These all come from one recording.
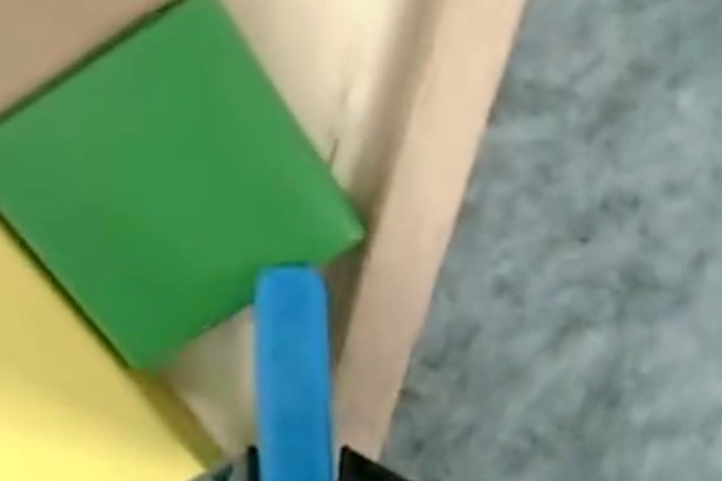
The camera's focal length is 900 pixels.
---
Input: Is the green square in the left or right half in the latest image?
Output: left
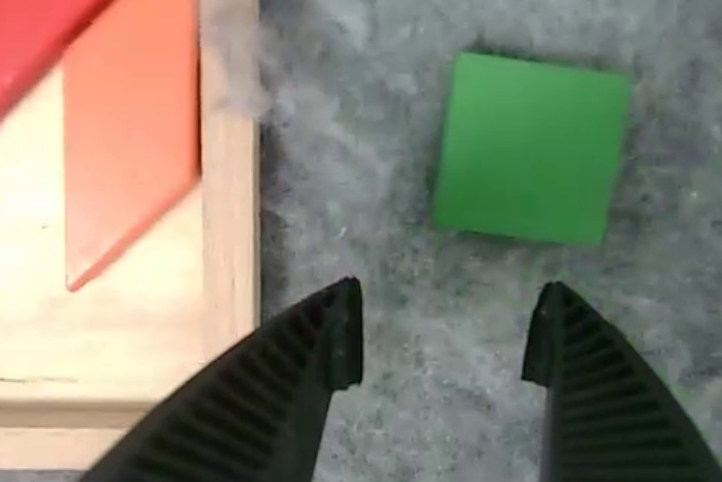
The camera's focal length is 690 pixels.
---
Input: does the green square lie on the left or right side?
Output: right
